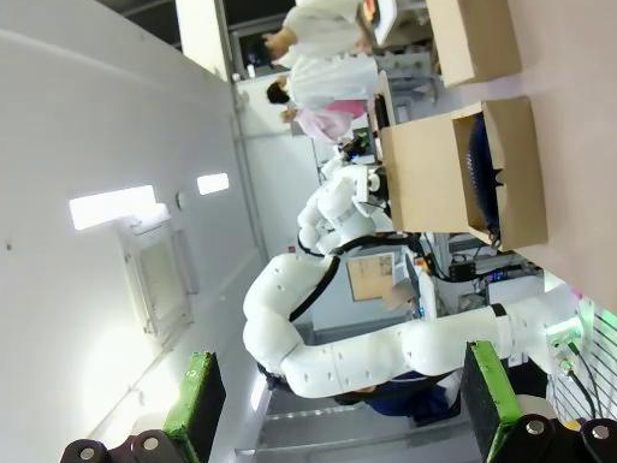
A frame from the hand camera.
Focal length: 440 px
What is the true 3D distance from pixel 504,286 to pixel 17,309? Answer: approx 2.49 meters
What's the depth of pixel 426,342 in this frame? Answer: Roughly 0.78 meters from the viewpoint.
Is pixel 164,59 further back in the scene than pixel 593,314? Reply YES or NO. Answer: YES
